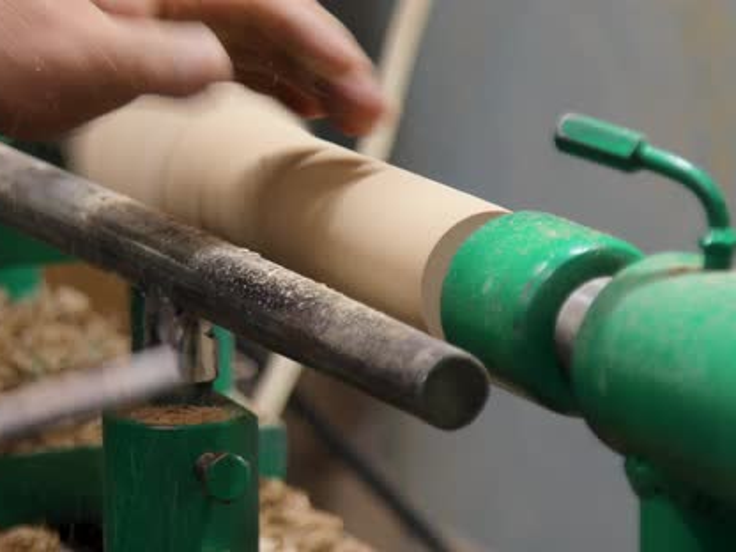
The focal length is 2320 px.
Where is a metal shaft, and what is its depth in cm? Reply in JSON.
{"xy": [220, 282], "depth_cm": 102.8}
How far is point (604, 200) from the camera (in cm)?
158.4
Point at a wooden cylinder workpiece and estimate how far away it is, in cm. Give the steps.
Location: (287, 195)
Edge pixels: (89, 124), (450, 259)
Size in pixels = sqrt((450 - 89)^2 + (259 - 124)^2) = 385 px
Physical size ≈ 18.3 cm
Distance = focal length * physical size / size in pixels = 2320 * 18.3 / 385 = 110.3 cm
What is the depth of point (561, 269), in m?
0.933
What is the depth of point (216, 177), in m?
1.155
